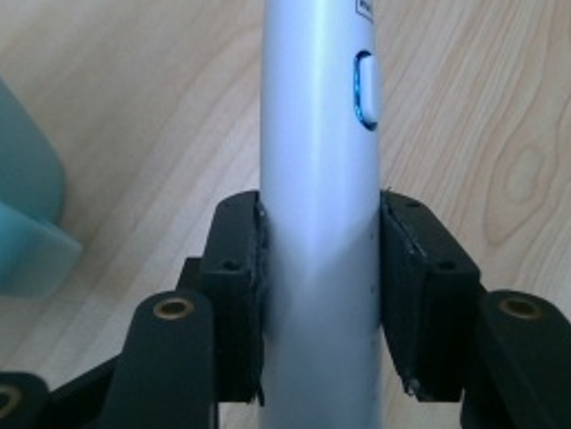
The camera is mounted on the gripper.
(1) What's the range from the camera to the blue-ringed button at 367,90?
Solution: 9 cm.
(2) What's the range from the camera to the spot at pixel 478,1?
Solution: 21 cm.
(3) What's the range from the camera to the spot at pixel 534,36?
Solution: 20 cm.
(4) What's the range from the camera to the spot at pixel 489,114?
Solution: 19 cm.
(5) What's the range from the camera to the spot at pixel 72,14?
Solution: 20 cm.
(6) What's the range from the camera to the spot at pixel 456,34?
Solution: 20 cm.
